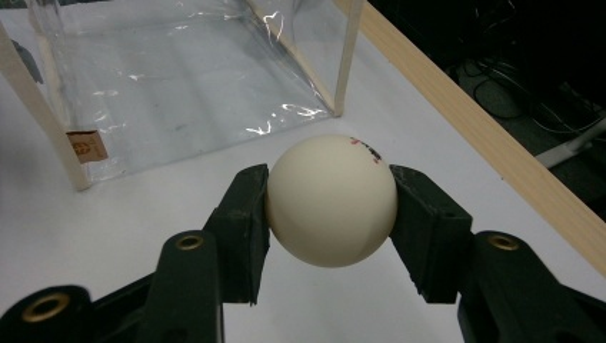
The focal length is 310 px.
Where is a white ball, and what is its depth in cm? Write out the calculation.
Position in the image: (330, 203)
Edge pixels: (266, 200), (396, 200)
Apparent size = 396 − 266 = 130 px
Actual size ≈ 3.6 cm
Distance from the camera = focal length × actual size / apparent size = 310 × 3.6 / 130 = 8.6 cm
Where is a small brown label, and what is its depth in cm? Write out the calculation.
Position in the image: (87, 143)
Edge pixels: (74, 151), (100, 139)
Apparent size = √((100 − 74)² + (151 − 139)²) = 29 px
Actual size ≈ 2.0 cm
Distance from the camera = focal length × actual size / apparent size = 310 × 2.0 / 29 = 21.4 cm
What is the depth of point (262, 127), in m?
0.306
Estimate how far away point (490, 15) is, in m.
1.500
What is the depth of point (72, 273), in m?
0.205
